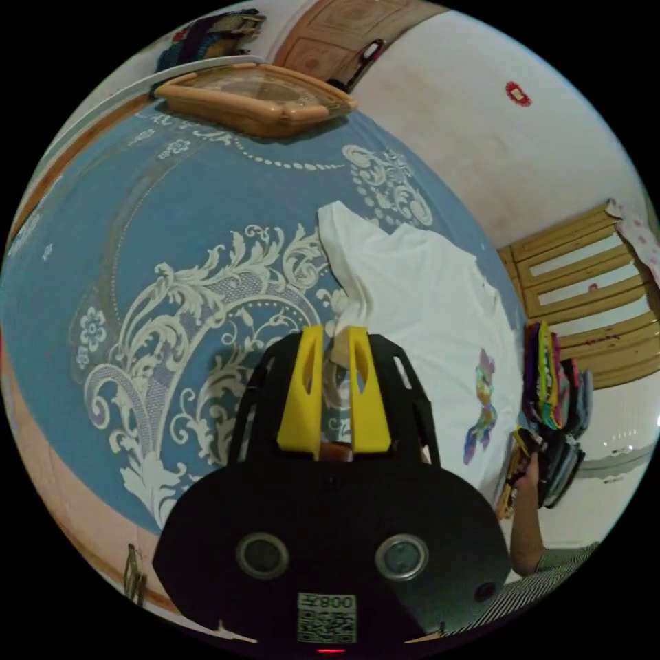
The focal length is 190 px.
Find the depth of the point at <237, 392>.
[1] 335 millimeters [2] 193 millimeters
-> 2
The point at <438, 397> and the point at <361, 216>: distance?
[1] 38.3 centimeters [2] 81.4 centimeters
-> 1
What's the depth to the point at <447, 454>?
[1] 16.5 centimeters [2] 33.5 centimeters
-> 2
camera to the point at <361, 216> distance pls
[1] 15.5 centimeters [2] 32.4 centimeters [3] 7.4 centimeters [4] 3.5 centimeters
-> 2
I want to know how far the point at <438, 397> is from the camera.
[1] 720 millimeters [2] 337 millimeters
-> 2
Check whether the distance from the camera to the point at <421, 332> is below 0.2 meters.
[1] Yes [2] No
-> 2
